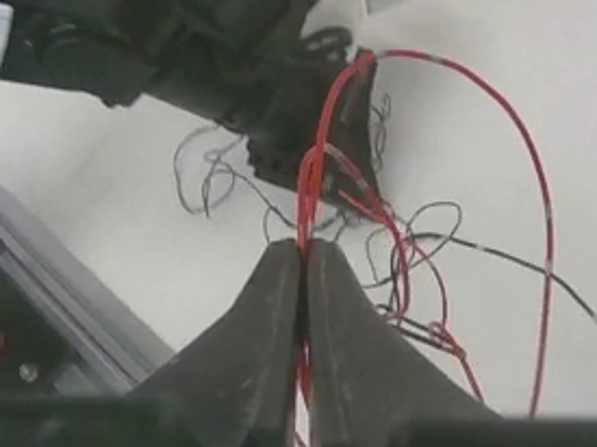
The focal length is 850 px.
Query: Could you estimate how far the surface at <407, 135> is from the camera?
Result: 0.638 m.
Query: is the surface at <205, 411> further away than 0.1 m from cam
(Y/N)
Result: N.
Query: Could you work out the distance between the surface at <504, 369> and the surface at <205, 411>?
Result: 0.480 m.
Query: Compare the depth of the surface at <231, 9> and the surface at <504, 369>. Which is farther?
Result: The surface at <504, 369>.
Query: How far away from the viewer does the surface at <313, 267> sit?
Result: 0.128 m.
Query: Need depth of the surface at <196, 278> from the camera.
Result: 0.648 m.
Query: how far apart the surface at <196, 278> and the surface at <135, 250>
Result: 0.066 m.
